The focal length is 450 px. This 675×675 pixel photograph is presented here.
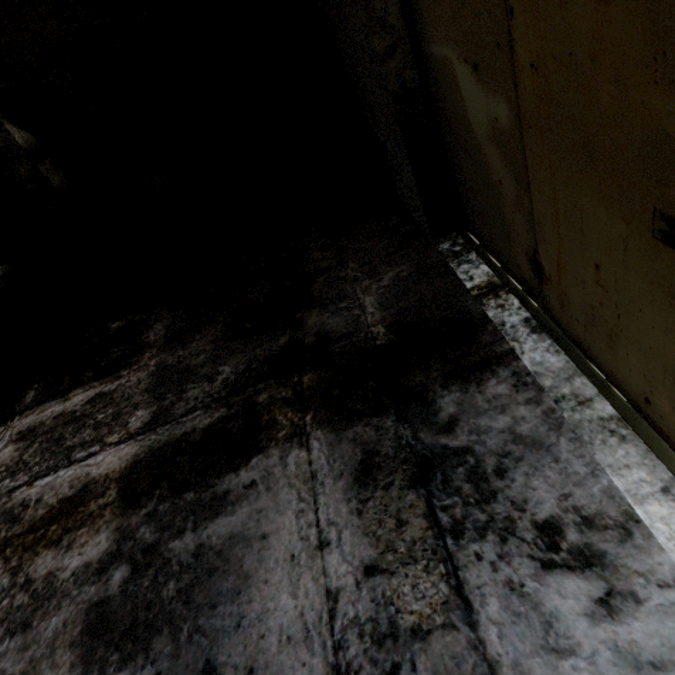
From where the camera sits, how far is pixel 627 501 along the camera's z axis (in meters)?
1.90

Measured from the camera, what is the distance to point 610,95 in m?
1.36

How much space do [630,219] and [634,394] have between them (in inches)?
37.9

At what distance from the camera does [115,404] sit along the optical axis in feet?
13.1

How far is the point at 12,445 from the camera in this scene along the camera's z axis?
4125 mm

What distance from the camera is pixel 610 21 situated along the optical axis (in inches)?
48.4

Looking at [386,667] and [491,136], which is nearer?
[386,667]

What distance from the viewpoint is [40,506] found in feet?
11.2

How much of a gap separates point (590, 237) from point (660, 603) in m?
1.44

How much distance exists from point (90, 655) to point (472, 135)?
3.51m

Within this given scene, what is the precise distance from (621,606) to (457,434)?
1020 millimetres

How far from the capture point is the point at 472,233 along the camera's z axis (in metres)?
3.70

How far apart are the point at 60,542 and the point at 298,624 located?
1810 millimetres

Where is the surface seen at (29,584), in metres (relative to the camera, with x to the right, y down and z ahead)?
(-1.77, 1.43, 2.94)

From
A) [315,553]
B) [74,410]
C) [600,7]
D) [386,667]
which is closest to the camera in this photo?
[600,7]

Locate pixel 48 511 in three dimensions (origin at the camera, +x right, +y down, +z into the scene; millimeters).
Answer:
(-1911, 1152, 3345)

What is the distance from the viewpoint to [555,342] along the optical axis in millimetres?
2643

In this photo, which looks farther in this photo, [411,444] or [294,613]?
[411,444]

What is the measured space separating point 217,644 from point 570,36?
9.44 ft

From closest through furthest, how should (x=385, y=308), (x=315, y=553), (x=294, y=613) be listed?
1. (x=294, y=613)
2. (x=315, y=553)
3. (x=385, y=308)

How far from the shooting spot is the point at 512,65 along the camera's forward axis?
6.22 feet

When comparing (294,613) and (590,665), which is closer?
(590,665)

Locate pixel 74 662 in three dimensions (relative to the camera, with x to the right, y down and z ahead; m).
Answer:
(-1.26, 1.57, 2.45)
